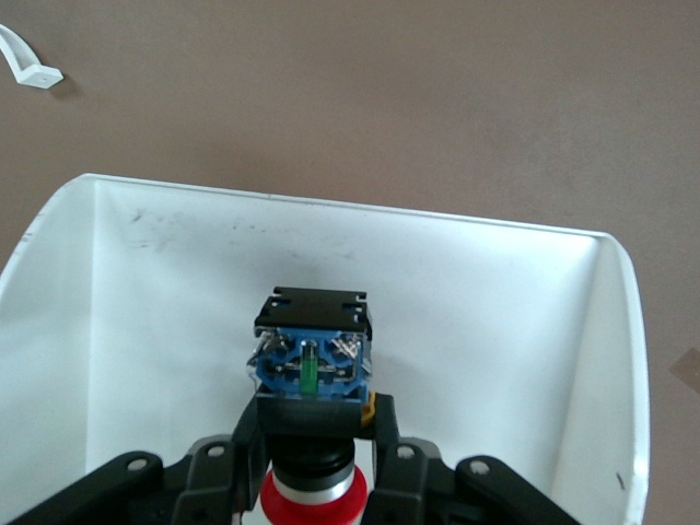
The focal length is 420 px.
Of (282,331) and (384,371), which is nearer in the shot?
(282,331)

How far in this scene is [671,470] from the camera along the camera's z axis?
323mm

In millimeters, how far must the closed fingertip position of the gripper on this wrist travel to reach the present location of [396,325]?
62

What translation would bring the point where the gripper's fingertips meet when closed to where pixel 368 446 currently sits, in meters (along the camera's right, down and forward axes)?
(0.018, 0.025, 0.033)

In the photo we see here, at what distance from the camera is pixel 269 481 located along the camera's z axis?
141mm

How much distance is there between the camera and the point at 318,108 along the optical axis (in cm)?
33.4

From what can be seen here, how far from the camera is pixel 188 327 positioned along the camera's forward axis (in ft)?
0.725

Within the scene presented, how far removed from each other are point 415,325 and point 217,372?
0.351 feet

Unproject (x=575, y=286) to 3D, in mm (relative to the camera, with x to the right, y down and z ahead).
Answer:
(101, 10, 191)

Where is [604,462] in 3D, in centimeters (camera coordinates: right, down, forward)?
(10.0, 7.9, 16.6)

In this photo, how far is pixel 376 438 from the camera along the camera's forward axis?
0.127 m

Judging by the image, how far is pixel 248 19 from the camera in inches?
13.17

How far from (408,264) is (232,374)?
0.357 feet

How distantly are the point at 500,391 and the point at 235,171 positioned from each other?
26.4 centimetres

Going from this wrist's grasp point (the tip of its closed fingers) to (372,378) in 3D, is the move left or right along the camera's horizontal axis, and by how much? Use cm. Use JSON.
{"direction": "right", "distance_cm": 2.1}

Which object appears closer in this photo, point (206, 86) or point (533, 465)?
point (533, 465)

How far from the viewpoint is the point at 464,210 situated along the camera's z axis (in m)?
0.325

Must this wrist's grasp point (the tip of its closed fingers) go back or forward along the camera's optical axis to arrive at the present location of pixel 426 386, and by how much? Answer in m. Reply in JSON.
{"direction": "forward", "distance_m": 0.046}

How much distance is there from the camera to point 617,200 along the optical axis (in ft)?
1.000

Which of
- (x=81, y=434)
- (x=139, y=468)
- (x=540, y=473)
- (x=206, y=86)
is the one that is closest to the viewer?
(x=139, y=468)

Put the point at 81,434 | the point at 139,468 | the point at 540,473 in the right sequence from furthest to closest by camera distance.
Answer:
the point at 81,434, the point at 540,473, the point at 139,468

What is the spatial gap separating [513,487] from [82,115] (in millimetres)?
428

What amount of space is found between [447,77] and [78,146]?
0.324 m

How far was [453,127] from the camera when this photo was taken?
0.318 metres

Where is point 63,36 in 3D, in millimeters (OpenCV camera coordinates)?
(-250, -197, 364)

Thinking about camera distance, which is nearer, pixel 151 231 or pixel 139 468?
pixel 139 468

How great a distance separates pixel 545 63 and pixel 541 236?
0.183m
